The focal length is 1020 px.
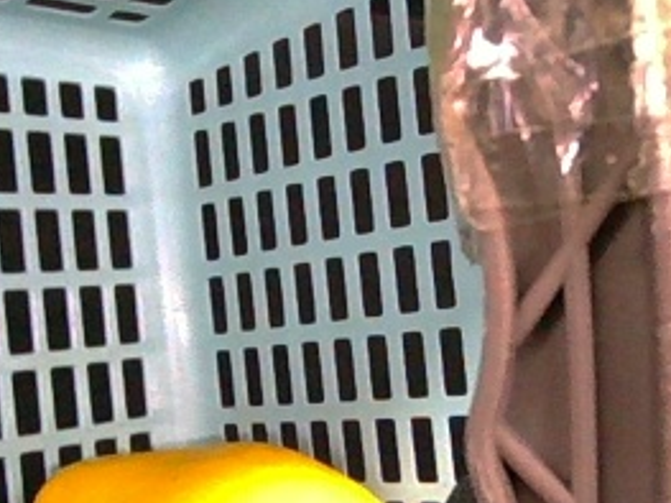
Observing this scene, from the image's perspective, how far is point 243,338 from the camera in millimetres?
363

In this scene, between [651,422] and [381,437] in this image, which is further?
[381,437]

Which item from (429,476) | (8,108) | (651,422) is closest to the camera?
(651,422)

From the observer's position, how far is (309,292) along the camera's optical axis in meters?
0.338

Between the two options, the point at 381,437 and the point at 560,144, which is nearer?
the point at 560,144

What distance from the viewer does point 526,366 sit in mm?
70

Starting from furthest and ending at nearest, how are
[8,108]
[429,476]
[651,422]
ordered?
[8,108], [429,476], [651,422]

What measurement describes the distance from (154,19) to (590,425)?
319 millimetres

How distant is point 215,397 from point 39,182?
9.5 centimetres

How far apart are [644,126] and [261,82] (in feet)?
0.943

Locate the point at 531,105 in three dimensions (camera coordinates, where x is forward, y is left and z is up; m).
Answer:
(0.073, -0.014, 0.010)

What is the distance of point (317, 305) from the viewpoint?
0.336 m

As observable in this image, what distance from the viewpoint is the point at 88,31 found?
369 millimetres

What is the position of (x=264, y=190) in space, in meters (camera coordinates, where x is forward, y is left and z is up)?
(0.353, 0.023, 0.020)

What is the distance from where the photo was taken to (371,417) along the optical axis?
320 mm

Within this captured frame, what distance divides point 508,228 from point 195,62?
0.314m

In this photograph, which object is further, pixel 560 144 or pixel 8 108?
pixel 8 108

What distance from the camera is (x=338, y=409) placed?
33.0 centimetres

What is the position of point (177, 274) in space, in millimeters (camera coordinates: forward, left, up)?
(382, 57, -9)

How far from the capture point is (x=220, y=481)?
312 mm

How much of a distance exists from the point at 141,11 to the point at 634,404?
318 millimetres

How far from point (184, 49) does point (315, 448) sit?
0.483ft

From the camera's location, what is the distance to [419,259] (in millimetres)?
302
